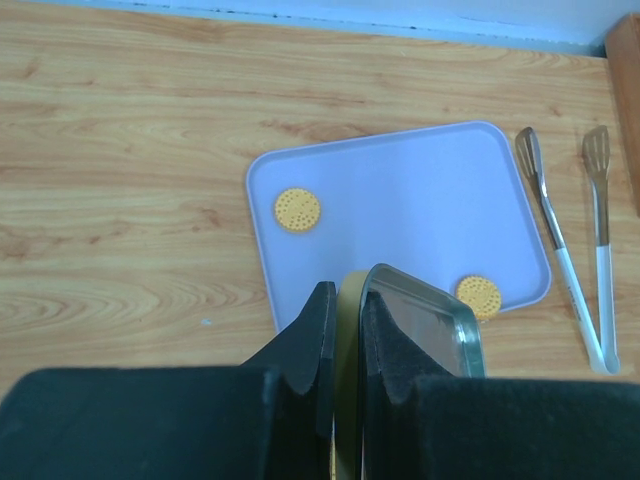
**Question:** Let me know the depth of the spot at (85, 419). Reply in plain English.
**Answer:** 1.3 in.

**Question:** Which of the spot at (354, 280) and the spot at (57, 139) is at the front, depth-wise? Reply in plain English.
**Answer:** The closer one is the spot at (354, 280).

**Question:** Guess how far the spot at (482, 289) is from the lens. Reply in plain English.
**Answer:** Roughly 17.5 in.

**Question:** Range to the spot at (261, 81)? Reply in plain English.
**Answer:** I'd estimate 19.7 in.

**Question:** State how much farther from the camera the spot at (390, 288) is than the spot at (357, 429). Reply in plain English.
**Answer:** Depth difference is 2.9 in.

**Question:** What is the Euclidean distance between the spot at (85, 419) and the spot at (57, 139)? Reply in plain English.
**Answer:** Around 20.0 in, point to point.

